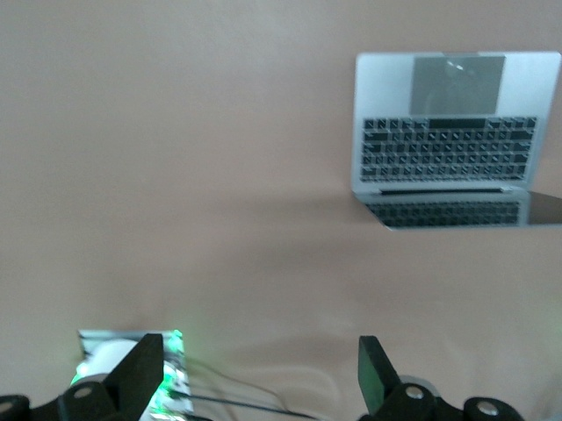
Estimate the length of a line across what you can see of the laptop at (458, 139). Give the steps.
Real size ≈ 30.4 cm
Opposite edges: (353, 141), (544, 139)
Apparent size = √((544 − 353)² + (141 − 139)²) = 191 px
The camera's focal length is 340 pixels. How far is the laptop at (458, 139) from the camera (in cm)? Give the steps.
Depth = focal length × real size / apparent size = 340 × 30.4 / 191 = 54.1 cm
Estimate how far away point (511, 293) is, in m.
0.632
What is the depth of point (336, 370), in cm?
68.4
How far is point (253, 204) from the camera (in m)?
0.569
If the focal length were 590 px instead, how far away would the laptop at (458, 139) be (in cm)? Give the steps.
Depth = focal length × real size / apparent size = 590 × 30.4 / 191 = 93.9 cm
